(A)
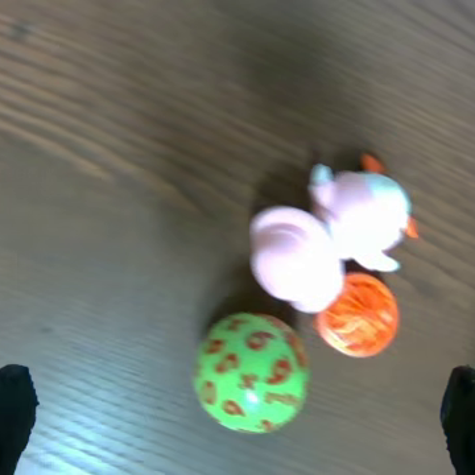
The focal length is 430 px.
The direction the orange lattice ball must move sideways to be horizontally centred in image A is left.
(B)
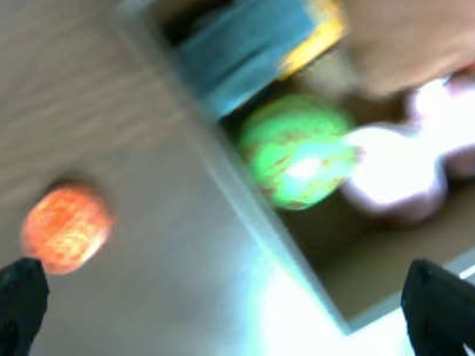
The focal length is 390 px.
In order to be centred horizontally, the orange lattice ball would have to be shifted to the right.
